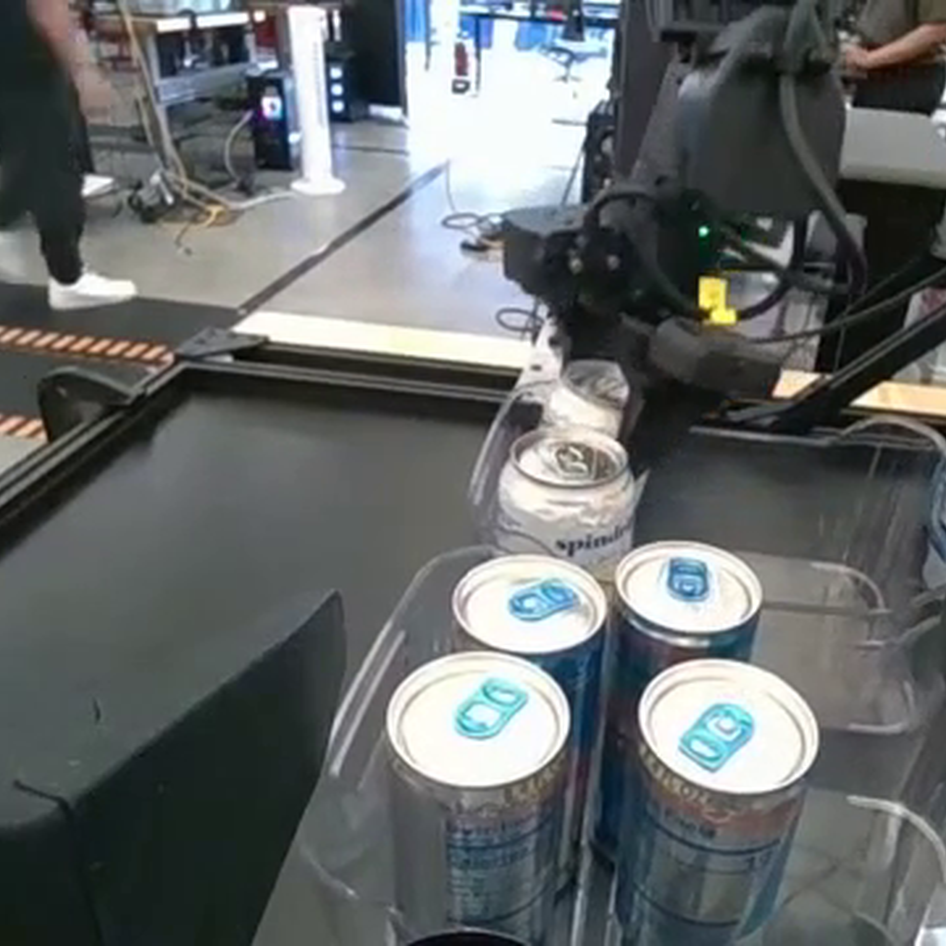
The white can at (563,487) is the destination. Which way should the silver can at (726,750) be pushed: left or right?
[A] right
[B] left
-> B
The white can at (563,487) doesn't move. Which direction in the frame, up or down, does the silver can at (726,750) have to travel to reach it?
[A] down
[B] up
-> B
Is the silver can at (726,750) positioned nearer to the camera than the white can at (563,487), or farther away from it? Select closer or farther.
[A] farther
[B] closer
-> B
